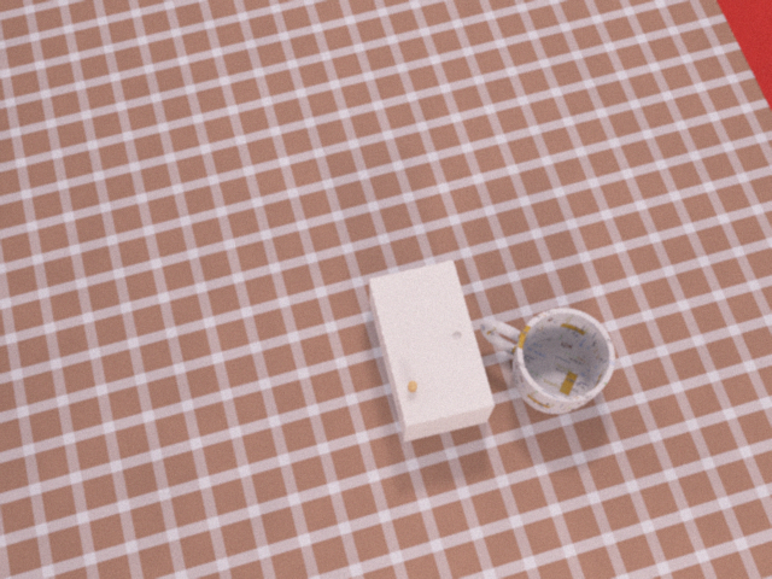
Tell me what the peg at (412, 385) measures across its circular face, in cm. 0.8
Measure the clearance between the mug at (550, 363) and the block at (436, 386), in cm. 1.2
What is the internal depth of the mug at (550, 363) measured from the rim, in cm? 6.4
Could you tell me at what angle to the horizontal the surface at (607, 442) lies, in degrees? 0
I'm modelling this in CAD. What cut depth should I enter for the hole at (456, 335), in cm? 0.4
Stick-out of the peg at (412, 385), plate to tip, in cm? 1.1
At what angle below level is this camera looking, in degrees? 70
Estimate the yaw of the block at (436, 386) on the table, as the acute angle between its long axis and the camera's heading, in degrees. 14
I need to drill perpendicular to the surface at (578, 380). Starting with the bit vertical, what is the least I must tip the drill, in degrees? 0
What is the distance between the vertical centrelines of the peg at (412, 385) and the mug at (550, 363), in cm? 14.0
